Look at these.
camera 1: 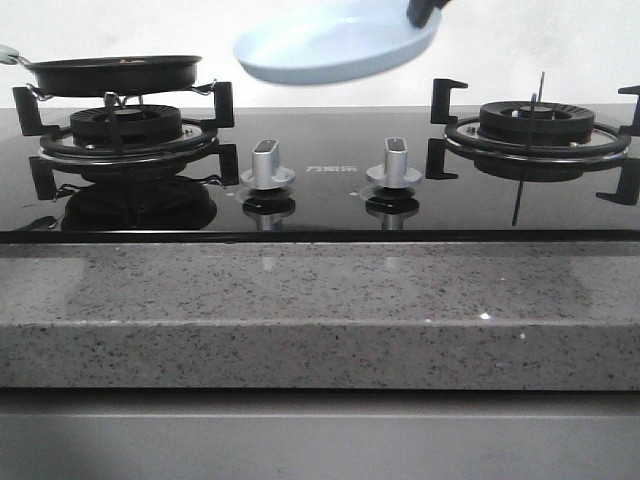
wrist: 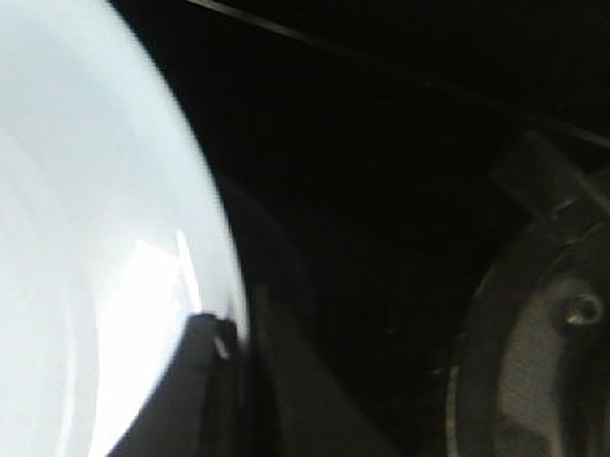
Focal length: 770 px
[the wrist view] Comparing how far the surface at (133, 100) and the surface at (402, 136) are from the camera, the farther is the surface at (402, 136).
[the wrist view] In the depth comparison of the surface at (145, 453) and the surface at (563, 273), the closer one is the surface at (145, 453).
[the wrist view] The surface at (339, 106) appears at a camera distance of 25.9 centimeters.
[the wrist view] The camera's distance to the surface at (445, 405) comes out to 24.8 centimeters.
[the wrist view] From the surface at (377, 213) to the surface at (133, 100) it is 13.8 centimeters.
